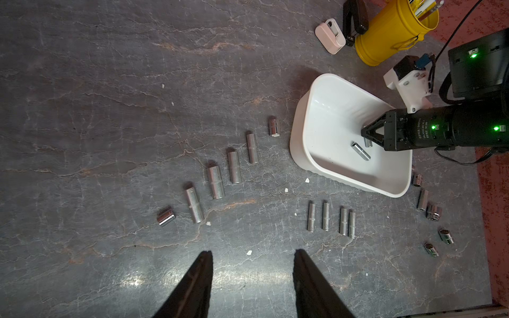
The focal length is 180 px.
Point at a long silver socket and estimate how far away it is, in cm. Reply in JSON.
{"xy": [360, 150], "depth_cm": 38.2}
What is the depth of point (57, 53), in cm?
24.0
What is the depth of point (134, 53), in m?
0.271
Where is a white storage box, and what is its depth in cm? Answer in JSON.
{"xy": [325, 115], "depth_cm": 37.1}
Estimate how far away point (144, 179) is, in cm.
25.3
